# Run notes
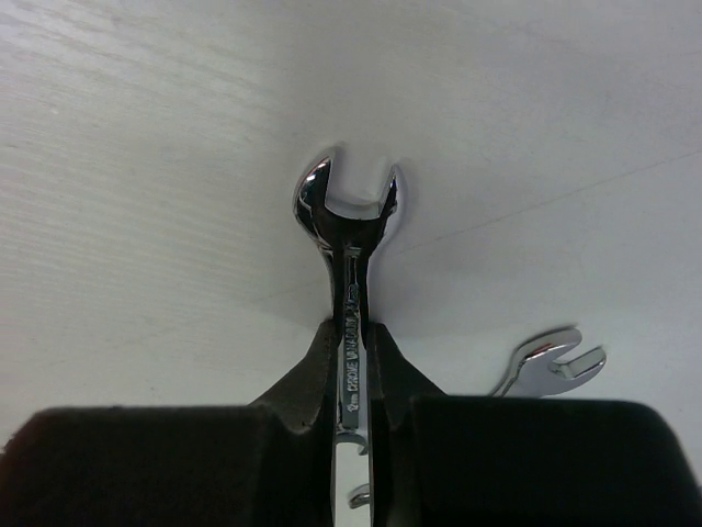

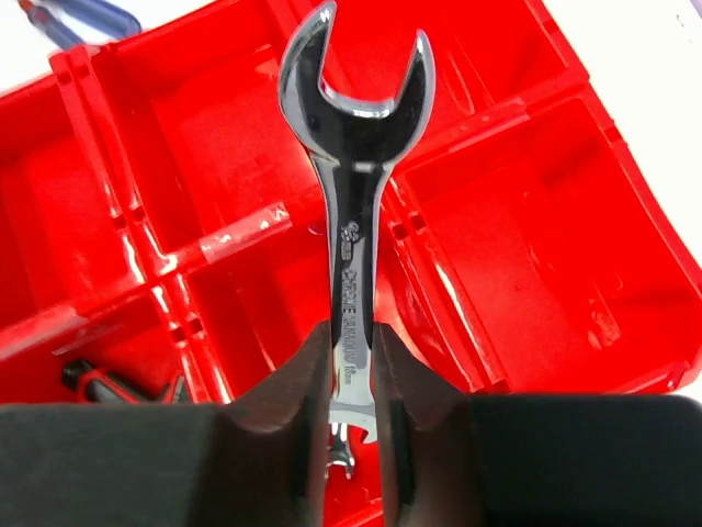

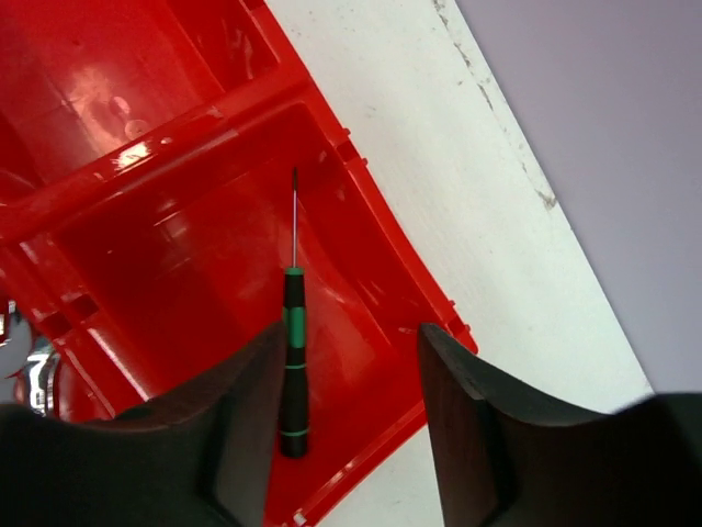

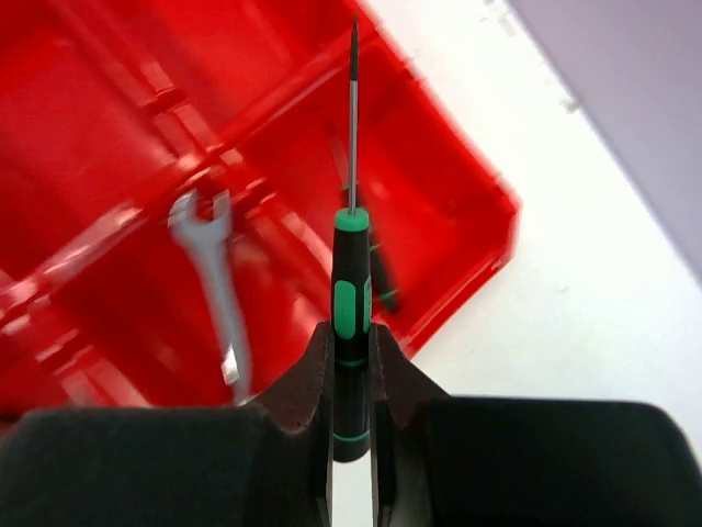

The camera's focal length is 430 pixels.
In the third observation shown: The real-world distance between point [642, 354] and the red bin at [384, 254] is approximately 25.9cm.
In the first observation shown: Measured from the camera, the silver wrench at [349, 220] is 11.6cm away.
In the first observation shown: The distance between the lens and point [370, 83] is 9.8cm.
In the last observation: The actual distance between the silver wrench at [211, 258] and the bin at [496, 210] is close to 18.1cm.
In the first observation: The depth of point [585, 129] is 10.6cm.
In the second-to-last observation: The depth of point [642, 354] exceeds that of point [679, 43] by 12.5cm.
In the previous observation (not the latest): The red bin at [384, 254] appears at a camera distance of 19.4cm.
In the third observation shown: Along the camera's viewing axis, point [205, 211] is 22.4cm out.
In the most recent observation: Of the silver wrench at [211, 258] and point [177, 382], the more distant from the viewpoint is point [177, 382].
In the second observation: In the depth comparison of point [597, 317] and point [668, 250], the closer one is point [668, 250].
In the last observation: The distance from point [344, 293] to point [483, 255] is 20.3cm.
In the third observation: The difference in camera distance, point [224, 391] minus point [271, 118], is -7.8cm.
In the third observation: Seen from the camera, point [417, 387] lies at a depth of 22.8cm.
